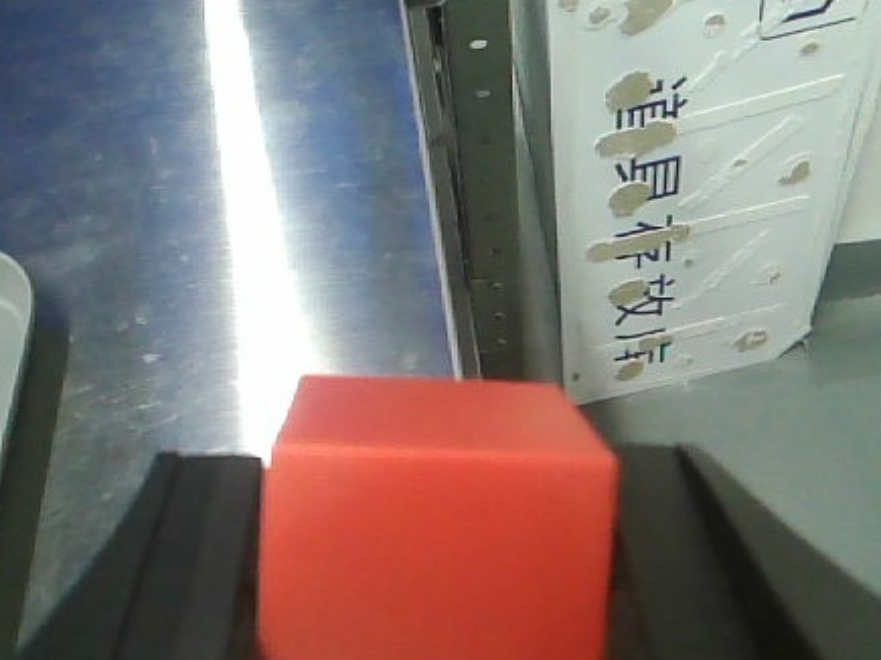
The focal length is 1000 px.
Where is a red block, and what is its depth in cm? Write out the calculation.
Location: (436, 537)
Edges: (259, 567), (605, 581)
Apparent span = √((605 - 259)² + (581 - 567)²) = 346 px
Actual span ≈ 3.1 cm
Distance = focal length · actual span / apparent span = 1000 · 3.1 / 346 = 9.0 cm
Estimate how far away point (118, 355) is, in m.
0.324
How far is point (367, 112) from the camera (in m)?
0.386
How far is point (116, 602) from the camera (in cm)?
8.4
